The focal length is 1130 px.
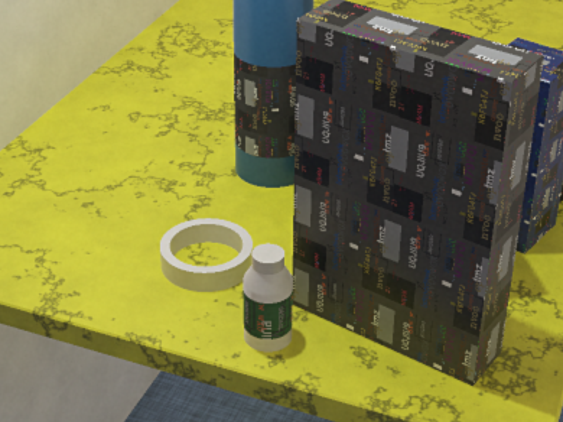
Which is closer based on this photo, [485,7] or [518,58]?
[518,58]

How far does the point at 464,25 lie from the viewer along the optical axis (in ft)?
5.52

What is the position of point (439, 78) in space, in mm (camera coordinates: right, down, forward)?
(125, -105, 901)

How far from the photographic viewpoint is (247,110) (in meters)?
1.26

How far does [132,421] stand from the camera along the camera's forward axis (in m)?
1.91

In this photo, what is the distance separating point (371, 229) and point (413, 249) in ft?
0.14

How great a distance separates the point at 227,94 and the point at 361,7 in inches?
21.16

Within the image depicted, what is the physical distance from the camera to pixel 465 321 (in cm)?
100.4

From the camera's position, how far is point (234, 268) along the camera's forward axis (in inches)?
44.98

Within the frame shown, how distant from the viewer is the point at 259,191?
1301 mm

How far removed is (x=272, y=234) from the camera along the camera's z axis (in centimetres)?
123.0

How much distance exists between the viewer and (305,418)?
1.93 meters

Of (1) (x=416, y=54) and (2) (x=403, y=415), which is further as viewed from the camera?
(2) (x=403, y=415)

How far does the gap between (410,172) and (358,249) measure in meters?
0.11

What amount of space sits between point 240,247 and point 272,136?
147mm

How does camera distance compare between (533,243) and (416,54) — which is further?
(533,243)

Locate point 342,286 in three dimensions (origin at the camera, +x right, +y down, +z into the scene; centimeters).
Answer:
(5.8, 7.1, 107.5)

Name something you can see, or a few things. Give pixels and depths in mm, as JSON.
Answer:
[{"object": "bottle", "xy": [267, 52], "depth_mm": 1211}, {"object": "box", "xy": [409, 181], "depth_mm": 968}]
